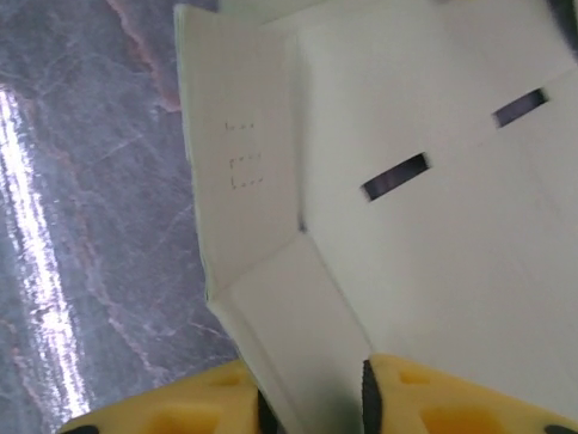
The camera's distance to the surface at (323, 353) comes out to 9.8 cm.
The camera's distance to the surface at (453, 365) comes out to 11.6 cm.
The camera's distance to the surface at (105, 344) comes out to 11.8 cm.
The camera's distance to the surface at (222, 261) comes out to 8.8 cm.
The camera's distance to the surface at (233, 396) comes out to 7.4 cm.
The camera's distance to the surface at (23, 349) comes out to 11.7 cm.
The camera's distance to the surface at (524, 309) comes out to 11.9 cm.
